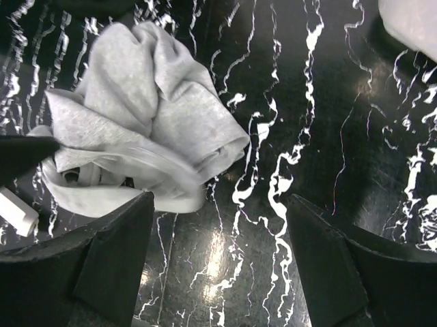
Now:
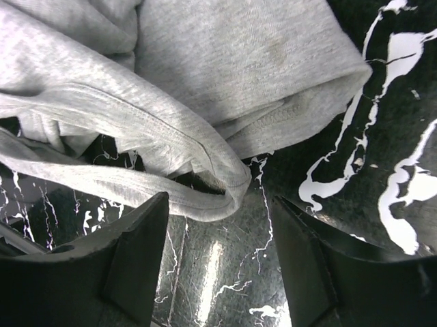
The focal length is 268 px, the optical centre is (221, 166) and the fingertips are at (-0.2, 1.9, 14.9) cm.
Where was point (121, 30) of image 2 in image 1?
[145, 127]
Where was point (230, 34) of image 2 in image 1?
[194, 127]
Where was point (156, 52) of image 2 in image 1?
[161, 137]
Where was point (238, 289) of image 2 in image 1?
[206, 272]
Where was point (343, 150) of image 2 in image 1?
[249, 173]
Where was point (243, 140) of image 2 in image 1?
[204, 172]
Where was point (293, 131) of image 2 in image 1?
[224, 164]
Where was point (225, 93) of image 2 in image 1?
[193, 151]
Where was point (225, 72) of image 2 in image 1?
[193, 142]
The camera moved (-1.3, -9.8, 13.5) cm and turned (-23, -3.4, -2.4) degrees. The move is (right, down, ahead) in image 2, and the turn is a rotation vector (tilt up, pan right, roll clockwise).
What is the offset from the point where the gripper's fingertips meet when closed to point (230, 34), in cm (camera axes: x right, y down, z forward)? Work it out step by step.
Same point in image 1: (194, 127)
Lens distortion: small
Corrected for the turn = (194, 127) rotated by (23, 3.4, 2.4) degrees = (212, 3)
Disparity in y = 3 − 34 = -31 px
Pixels from centre = 3 − 166 = -163 px
Depth = (focal length × move down − pixels from centre × move ahead) / disparity = (268 × (-9.8) − (-163) × 13.5) / (-31) = (-2626.4 − (-2200.5)) / (-31) = -425.9 / (-31) = 13.7 cm
Right of the camera = (x − centre x) × depth / focal length = (230 − 221) × 13.7 / 268 = 0.5 cm
Down from the camera = (y − centre y) × depth / focal length = (34 − 166) × 13.7 / 268 = -6.7 cm
From the fingertips = (right, down, depth) − fingertips = (0.5, -6.7, 13.7) − (-0.2, 1.9, 14.9) = (0.7, -8.6, -1.2) cm
Between the fingers? no
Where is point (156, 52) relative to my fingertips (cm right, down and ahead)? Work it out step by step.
Same point in image 1: (161, 137)
Lens distortion: small
Corrected for the turn = (161, 137) rotated by (23, 3.4, 2.4) degrees = (174, 15)
Disparity in y = 15 − 52 = -37 px
Pixels from centre = 15 − 166 = -151 px
Depth = (focal length × move down − pixels from centre × move ahead) / disparity = (268 × (-9.8) − (-151) × 13.5) / (-37) = (-2626.4 − (-2038.5)) / (-37) = -587.9 / (-37) = 15.9 cm
Right of the camera = (x − centre x) × depth / focal length = (156 − 221) × 15.9 / 268 = -3.9 cm
Down from the camera = (y − centre y) × depth / focal length = (52 − 166) × 15.9 / 268 = -6.8 cm
From the fingertips = (right, down, depth) − fingertips = (-3.9, -6.8, 15.9) − (-0.2, 1.9, 14.9) = (-3.7, -8.7, 1.0) cm
Between the fingers? no
